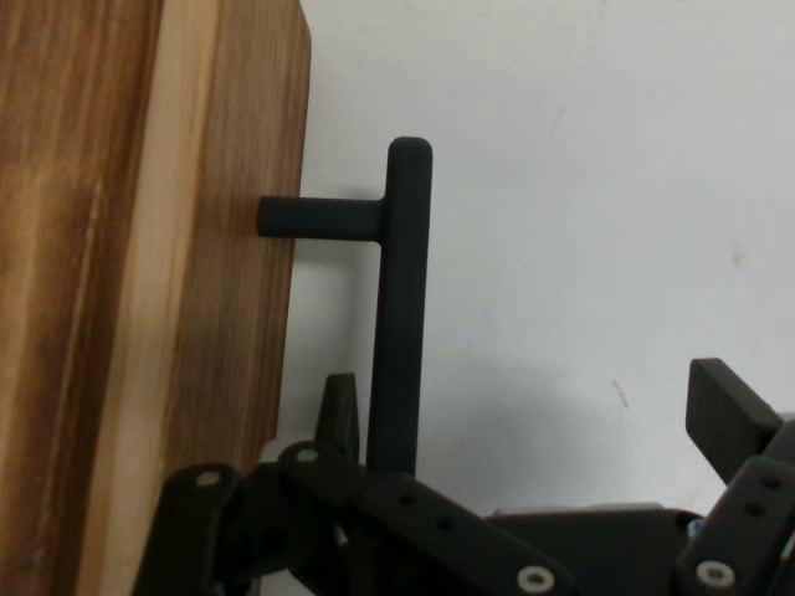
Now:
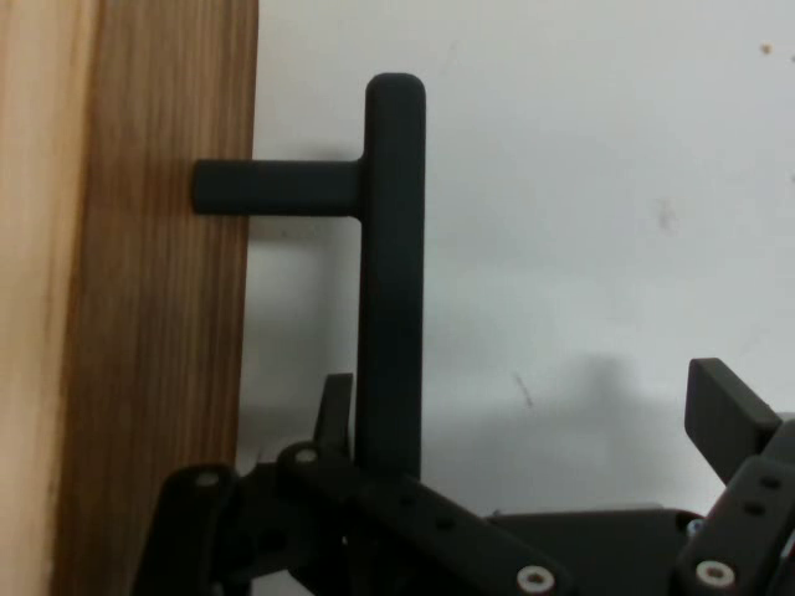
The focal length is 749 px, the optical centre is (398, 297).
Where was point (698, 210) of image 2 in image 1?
[768, 255]
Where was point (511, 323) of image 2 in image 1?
[612, 341]
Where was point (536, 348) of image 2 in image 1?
[632, 362]
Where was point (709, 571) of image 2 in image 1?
on the gripper
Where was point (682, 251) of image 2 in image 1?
[754, 288]
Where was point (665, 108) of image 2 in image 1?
[740, 172]
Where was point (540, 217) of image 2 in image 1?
[637, 257]
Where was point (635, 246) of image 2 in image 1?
[715, 283]
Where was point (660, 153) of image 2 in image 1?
[736, 208]
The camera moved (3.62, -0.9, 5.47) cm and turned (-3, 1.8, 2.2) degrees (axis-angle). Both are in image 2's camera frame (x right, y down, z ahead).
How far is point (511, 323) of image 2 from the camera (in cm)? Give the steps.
In image 1: (612, 341)
Lens distortion: small
With the camera's turn undone = (612, 341) rotated by (3, -1.8, -2.2) degrees = (587, 294)
Disparity in x = 587 - 511 = 76 px
Pixels from centre = 587 - 398 = 189 px
Depth = (focal length × move right - pixels from centre × move ahead) / disparity = (749 × 3.62 - 189 × 5.47) / 76 = (2711.38 - 1033.83) / 76 = 1677.55 / 76 = 22.1 cm
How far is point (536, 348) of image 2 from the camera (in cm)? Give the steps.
In image 1: (632, 362)
Lens distortion: small
With the camera's turn undone = (632, 362) rotated by (3, -1.8, -2.2) degrees = (607, 314)
Disparity in x = 607 - 536 = 71 px
Pixels from centre = 607 - 398 = 209 px
Depth = (focal length × move right - pixels from centre × move ahead) / disparity = (749 × 3.62 - 209 × 5.47) / 71 = (2711.38 - 1143.23) / 71 = 1568.15 / 71 = 22.1 cm
